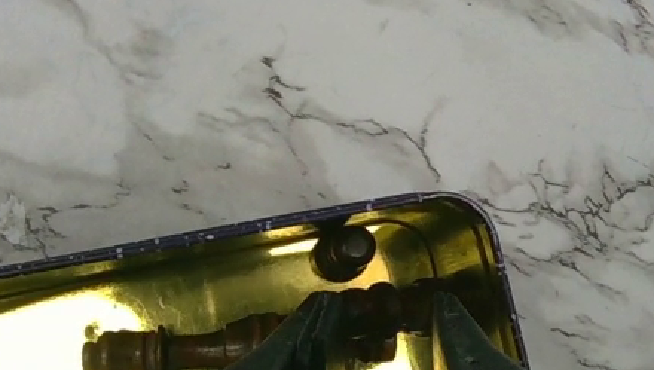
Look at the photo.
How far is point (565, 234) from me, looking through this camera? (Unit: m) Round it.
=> ~0.21 m.
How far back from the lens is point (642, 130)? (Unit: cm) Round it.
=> ~22 cm.
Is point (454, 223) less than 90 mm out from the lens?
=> No.
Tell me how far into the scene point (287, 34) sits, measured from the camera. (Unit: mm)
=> ~205 mm.
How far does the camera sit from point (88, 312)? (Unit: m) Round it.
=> ~0.18 m.
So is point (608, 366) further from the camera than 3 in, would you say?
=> Yes.
